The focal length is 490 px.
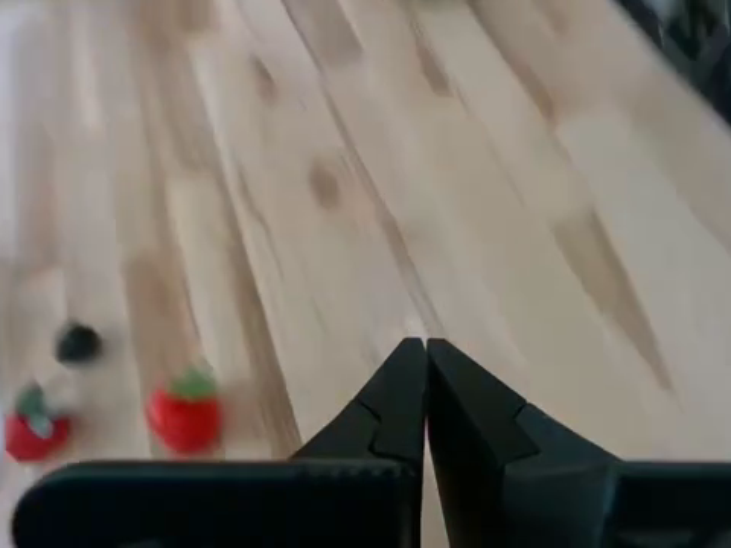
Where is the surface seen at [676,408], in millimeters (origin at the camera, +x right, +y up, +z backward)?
(160, -69, -244)

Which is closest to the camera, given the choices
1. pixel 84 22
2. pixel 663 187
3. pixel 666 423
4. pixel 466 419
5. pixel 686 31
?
pixel 466 419

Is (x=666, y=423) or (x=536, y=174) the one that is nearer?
(x=666, y=423)

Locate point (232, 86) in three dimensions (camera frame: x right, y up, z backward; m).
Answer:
(-0.105, 0.149, -0.397)

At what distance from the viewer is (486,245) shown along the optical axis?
11.83 inches

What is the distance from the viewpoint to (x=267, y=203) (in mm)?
345

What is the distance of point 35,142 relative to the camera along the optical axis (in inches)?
16.22

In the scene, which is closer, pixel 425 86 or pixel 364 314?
pixel 364 314

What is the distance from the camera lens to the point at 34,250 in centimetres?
36.6

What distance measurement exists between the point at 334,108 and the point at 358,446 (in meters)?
0.340

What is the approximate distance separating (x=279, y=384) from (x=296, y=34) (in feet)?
0.940

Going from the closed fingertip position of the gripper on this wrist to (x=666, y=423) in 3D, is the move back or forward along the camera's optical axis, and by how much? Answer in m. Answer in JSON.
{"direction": "forward", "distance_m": 0.133}

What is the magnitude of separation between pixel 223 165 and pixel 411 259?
162 millimetres

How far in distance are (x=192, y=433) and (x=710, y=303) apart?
0.288m

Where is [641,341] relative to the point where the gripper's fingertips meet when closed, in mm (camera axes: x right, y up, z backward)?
(135, -17, -151)

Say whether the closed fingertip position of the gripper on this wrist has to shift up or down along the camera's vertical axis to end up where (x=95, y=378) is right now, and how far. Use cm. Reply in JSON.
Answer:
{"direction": "down", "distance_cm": 4.5}

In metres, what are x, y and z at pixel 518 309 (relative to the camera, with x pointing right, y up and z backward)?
(0.088, -0.021, -0.281)

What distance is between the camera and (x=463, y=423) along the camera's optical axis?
0.073m

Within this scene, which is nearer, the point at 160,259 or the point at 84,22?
the point at 160,259

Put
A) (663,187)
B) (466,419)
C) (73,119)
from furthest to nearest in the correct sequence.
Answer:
(73,119) > (663,187) > (466,419)

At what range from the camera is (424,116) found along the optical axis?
350 mm

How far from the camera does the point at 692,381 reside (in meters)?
0.247

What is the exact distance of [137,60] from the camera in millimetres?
430

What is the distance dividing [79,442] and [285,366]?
0.431 ft

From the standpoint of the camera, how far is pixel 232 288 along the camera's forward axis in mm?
323

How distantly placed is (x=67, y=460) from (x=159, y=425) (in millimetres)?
82

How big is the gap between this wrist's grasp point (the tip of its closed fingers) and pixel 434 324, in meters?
0.181
